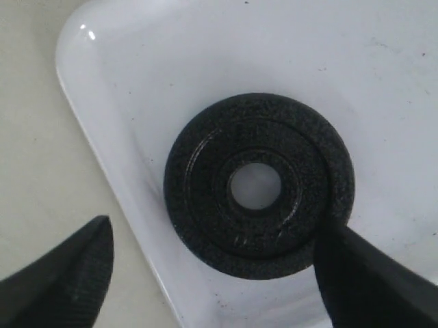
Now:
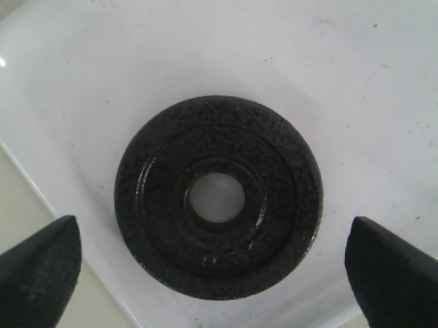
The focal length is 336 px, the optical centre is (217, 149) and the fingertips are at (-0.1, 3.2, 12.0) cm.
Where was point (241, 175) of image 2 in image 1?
[283, 168]
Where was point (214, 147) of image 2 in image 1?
[263, 139]
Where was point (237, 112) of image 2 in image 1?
[289, 111]
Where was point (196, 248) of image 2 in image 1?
[230, 228]
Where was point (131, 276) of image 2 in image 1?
[165, 244]
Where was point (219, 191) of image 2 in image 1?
[258, 181]
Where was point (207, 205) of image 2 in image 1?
[244, 191]
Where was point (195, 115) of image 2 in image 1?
[251, 108]
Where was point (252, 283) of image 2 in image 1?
[277, 267]
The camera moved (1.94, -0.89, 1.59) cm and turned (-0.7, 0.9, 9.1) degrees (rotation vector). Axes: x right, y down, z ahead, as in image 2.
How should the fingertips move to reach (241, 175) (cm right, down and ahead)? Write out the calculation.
In image 1: (283, 168)
Lens distortion: small
Corrected for the turn = (283, 168) rotated by (0.7, -0.9, -9.1) degrees = (279, 154)
Parallax in x = 279 - 241 = 38 px
Pixels from centre = 279 - 217 = 62 px
Depth = (focal length * move right - pixels from centre * move ahead) / parallax = (336 * 1.94 - 62 * 1.59) / 38 = (651.84 - 98.58) / 38 = 553.26 / 38 = 14.6 cm
Right of the camera = (x - centre x) * depth / focal length = (241 - 217) * 14.6 / 336 = 1.0 cm
Down from the camera = (y - centre y) * depth / focal length = (175 - 149) * 14.6 / 336 = 1.1 cm
From the fingertips = (right, down, depth) - fingertips = (1.0, 1.1, 14.6) - (-0.1, 3.2, 12.0) = (1.1, -2.1, 2.6) cm
Is that point where the fingertips would close? no
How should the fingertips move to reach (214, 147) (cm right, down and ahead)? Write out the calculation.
In image 1: (263, 139)
Lens distortion: small
Corrected for the turn = (263, 139) rotated by (0.7, -0.9, -9.1) degrees = (255, 128)
Parallax in x = 255 - 214 = 41 px
Pixels from centre = 255 - 217 = 38 px
Depth = (focal length * move right - pixels from centre * move ahead) / parallax = (336 * 1.94 - 38 * 1.59) / 41 = (651.84 - 60.42) / 41 = 591.42 / 41 = 14.4 cm
Right of the camera = (x - centre x) * depth / focal length = (214 - 217) * 14.4 / 336 = -0.1 cm
Down from the camera = (y - centre y) * depth / focal length = (147 - 149) * 14.4 / 336 = -0.1 cm
From the fingertips = (right, down, depth) - fingertips = (-0.1, -0.1, 14.4) - (-0.1, 3.2, 12.0) = (0.0, -3.3, 2.4) cm
Is that point where the fingertips would close? no
